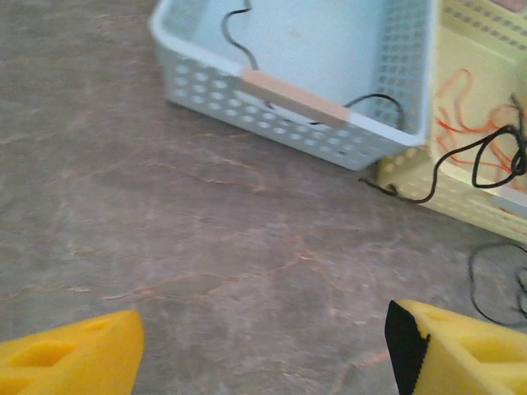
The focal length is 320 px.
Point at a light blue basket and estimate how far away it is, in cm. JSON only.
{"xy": [339, 49], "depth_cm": 35.7}
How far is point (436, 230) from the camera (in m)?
0.322
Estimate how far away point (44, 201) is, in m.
0.233
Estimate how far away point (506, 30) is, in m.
0.410
